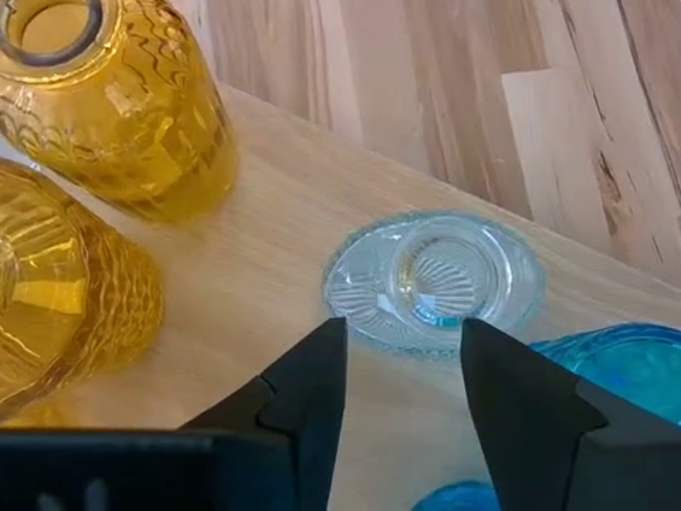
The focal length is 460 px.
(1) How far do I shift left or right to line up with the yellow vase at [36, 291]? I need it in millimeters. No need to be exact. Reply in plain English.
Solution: Around 90 millimetres left.
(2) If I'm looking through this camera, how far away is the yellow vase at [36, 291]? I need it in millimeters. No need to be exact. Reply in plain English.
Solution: The depth is 109 millimetres.
